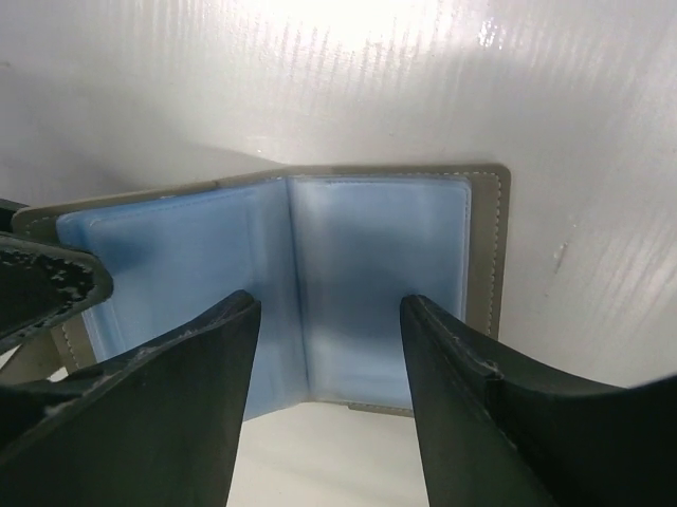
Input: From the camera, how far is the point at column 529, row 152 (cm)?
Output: 13.0
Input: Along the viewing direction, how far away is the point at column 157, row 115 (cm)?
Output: 14.6
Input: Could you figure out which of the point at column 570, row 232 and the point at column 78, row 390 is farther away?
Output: point at column 570, row 232
